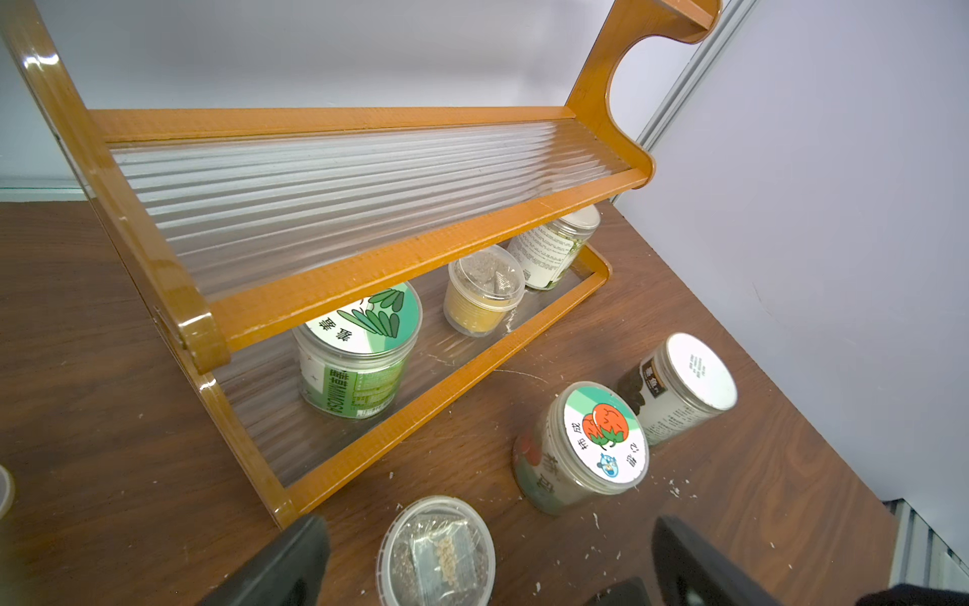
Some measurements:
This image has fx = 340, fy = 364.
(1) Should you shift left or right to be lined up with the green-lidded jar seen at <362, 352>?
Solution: left
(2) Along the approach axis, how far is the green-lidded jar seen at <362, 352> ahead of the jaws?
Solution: about 120 millimetres
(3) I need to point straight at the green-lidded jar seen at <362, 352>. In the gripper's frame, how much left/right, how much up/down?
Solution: left: 77 millimetres / down: 24 millimetres
